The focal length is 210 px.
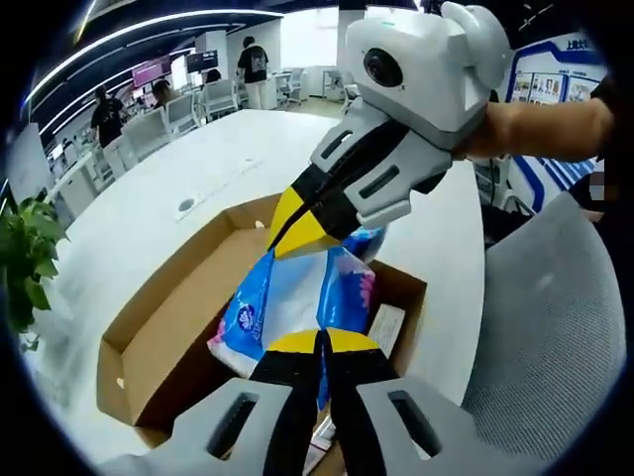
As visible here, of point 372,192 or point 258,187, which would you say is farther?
point 258,187

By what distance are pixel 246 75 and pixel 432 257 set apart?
3.665 meters

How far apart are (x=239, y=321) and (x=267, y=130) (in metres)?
0.735

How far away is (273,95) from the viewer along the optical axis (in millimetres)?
3379

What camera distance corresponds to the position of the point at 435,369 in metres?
0.195

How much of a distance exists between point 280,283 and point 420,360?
0.204m

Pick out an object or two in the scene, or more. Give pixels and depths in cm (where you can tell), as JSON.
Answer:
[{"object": "open cardboard shoe box", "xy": [158, 332], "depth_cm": 17.0}, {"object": "grey chair", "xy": [550, 327]}, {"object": "white table", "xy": [198, 169], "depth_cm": 50.0}, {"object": "white paper slip", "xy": [386, 329], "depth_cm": 17.6}]

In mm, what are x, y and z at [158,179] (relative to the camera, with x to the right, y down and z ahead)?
(-514, -173, 477)

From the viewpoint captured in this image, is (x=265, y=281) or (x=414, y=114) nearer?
(x=414, y=114)

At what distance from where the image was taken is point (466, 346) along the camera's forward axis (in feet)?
0.688

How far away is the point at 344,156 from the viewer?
124 mm

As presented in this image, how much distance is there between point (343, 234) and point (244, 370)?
11.1 centimetres

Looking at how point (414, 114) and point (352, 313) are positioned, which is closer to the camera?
point (414, 114)

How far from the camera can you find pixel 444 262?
30.8 cm

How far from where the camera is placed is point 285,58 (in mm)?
3882

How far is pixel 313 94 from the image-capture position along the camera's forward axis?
4315mm

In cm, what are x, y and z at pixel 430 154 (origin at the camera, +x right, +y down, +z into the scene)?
(5.7, -4.4, 9.6)

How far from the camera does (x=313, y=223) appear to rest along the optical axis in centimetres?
12.3
